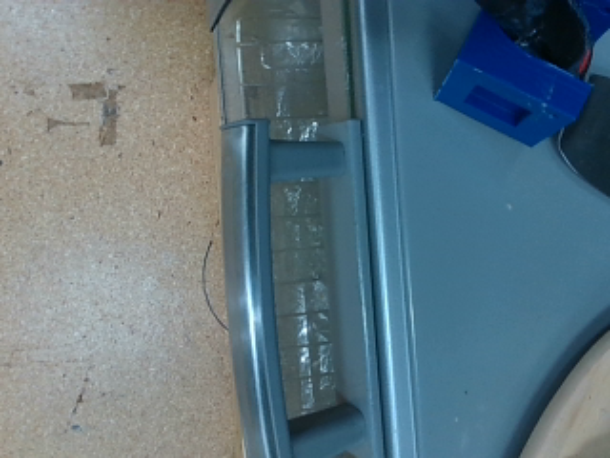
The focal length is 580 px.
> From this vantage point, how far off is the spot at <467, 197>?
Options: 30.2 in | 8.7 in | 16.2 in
8.7 in
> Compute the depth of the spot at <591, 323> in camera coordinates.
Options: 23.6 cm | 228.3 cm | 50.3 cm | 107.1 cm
23.6 cm
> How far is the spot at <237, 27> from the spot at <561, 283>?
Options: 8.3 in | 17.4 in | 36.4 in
8.3 in
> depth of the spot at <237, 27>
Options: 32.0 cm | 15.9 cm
32.0 cm
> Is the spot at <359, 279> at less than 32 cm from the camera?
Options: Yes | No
Yes
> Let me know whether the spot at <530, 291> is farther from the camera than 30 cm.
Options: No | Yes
No
